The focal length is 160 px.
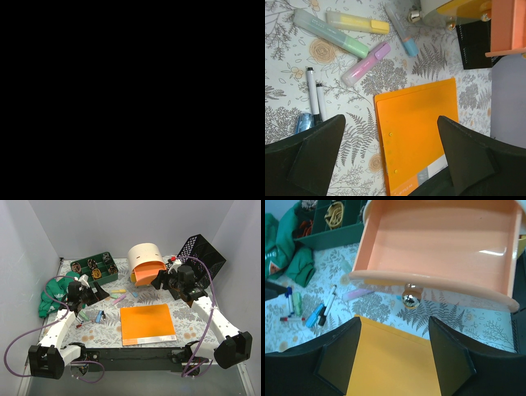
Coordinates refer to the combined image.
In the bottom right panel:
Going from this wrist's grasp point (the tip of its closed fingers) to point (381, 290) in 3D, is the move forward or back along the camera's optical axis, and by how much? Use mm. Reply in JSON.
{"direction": "forward", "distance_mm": 66}

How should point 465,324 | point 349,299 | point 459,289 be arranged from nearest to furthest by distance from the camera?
point 459,289 → point 465,324 → point 349,299

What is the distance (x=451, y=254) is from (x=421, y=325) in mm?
207

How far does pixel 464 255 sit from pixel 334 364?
0.186 metres

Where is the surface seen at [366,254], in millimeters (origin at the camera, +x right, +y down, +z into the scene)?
(-43, -69, 240)

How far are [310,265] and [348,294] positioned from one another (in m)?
0.202

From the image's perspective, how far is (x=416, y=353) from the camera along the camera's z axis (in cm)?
35.9

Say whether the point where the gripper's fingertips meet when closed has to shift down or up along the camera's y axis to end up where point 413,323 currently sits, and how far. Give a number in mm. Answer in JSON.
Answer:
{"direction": "down", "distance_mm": 37}

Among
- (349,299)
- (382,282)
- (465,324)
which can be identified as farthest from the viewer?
(349,299)

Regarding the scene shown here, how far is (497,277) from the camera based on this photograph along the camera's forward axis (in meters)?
0.180

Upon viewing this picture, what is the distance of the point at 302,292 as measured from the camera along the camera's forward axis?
0.543 meters

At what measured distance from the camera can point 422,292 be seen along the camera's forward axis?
17.2cm

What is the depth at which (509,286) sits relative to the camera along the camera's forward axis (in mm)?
151

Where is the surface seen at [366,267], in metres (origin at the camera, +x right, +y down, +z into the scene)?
(-0.044, -0.050, 0.244)

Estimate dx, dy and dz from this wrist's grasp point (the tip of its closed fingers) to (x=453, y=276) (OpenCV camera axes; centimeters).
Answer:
(7.3, -4.8, 4.8)

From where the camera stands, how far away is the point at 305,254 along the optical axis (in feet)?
1.756

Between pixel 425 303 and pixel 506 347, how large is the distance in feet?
0.600

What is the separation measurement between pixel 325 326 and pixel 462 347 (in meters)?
0.466

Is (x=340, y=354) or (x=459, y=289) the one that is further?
(x=459, y=289)

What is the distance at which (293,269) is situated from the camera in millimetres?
536

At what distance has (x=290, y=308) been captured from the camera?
53.4cm

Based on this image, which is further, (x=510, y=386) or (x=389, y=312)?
(x=389, y=312)

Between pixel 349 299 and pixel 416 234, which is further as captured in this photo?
pixel 349 299

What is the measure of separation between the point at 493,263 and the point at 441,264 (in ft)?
0.193

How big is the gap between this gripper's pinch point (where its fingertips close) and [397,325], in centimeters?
24.9

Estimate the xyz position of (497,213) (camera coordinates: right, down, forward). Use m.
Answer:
(0.124, -0.105, 0.193)

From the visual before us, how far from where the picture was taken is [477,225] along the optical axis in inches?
7.87
